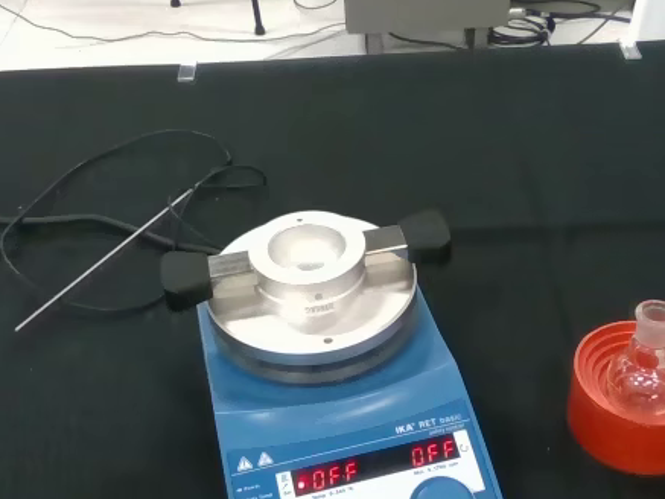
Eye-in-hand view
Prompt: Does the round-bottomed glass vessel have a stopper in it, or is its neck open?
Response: Its neck is open

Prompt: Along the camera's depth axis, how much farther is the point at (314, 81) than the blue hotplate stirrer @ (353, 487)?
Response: 18.9 inches

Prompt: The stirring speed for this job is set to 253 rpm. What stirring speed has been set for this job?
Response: 253 rpm

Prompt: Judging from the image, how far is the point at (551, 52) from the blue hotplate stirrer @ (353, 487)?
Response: 26.4 inches

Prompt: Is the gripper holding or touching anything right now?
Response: No, no gripper is visible and nothing appears to be held.

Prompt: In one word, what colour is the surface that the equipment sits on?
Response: Black

